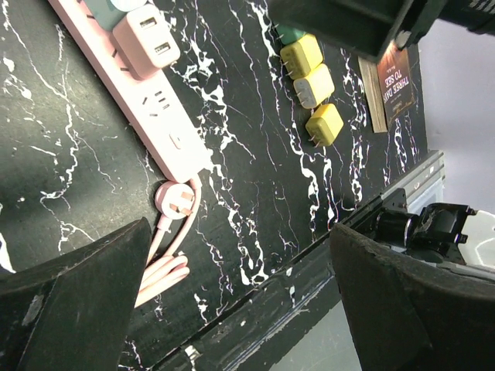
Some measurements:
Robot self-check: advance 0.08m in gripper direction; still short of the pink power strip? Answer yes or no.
yes
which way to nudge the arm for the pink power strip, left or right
left
